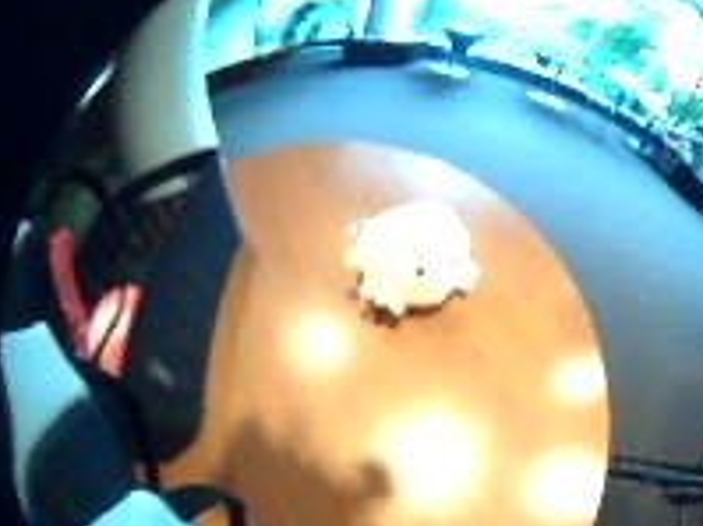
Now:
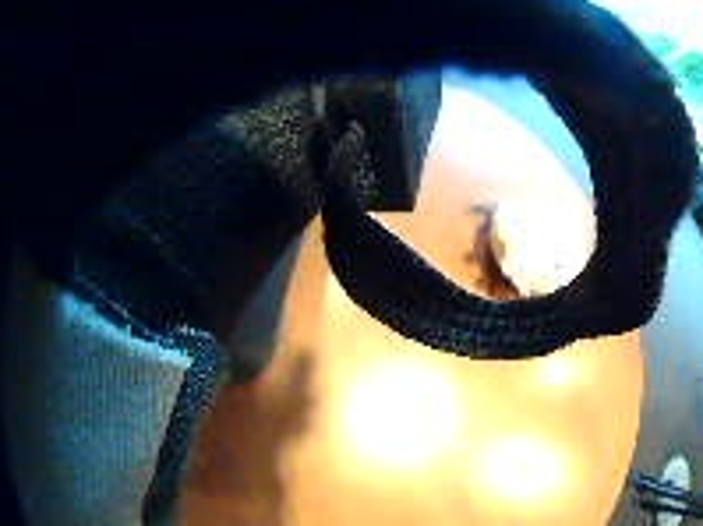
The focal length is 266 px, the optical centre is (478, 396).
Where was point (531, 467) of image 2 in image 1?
[459, 487]
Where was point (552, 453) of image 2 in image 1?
[486, 467]
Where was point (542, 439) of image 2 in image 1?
[467, 453]
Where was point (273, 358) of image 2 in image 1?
[210, 421]
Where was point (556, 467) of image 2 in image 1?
[494, 482]
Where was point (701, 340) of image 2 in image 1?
out of view
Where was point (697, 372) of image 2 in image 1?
out of view
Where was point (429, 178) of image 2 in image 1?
[321, 230]
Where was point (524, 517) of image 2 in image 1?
out of view
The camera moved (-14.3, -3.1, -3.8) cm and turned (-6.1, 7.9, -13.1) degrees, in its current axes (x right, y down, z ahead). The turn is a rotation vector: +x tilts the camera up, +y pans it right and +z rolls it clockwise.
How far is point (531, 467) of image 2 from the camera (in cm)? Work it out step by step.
Same point in image 1: (459, 487)
Lens distortion: small
With the camera's turn undone = (459, 487) rotated by (6.1, -7.9, 13.1) degrees = (406, 448)
Shift in x = 406 - 531 = -125 px
Pixels from centre = 406 - 478 = -72 px
Depth = (focal length * move right - pixels from centre * move ahead) / shift = (266 * (-14.3) - (-72) * (-3.8)) / (-125) = (-3803.8 - 273.6) / (-125) = -4077.4 / (-125) = 32.6 cm
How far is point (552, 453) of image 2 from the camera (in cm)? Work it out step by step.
Same point in image 1: (486, 467)
Lens distortion: small
With the camera's turn undone = (486, 467) rotated by (6.1, -7.9, 13.1) degrees = (437, 434)
Shift in x = 437 - 552 = -115 px
Pixels from centre = 437 - 478 = -41 px
Depth = (focal length * move right - pixels from centre * move ahead) / shift = (266 * (-14.3) - (-41) * (-3.8)) / (-115) = (-3803.8 - 155.8) / (-115) = -3959.6 / (-115) = 34.4 cm
